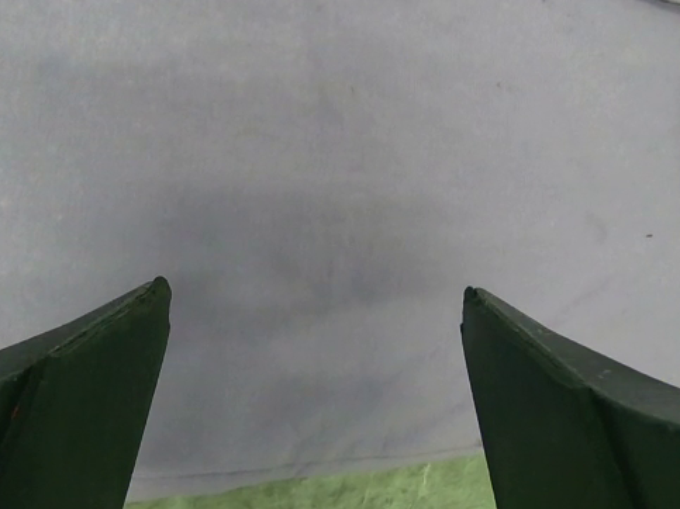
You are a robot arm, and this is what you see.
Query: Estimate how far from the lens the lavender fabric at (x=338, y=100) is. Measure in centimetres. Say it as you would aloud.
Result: twenty-two centimetres
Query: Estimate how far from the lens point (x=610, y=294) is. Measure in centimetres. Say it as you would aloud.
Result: twenty-nine centimetres
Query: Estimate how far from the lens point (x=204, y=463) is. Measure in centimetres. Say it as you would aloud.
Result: twenty-two centimetres
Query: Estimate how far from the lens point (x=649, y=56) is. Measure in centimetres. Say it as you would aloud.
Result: twenty-eight centimetres
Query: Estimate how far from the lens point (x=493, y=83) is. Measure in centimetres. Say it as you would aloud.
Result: twenty-five centimetres
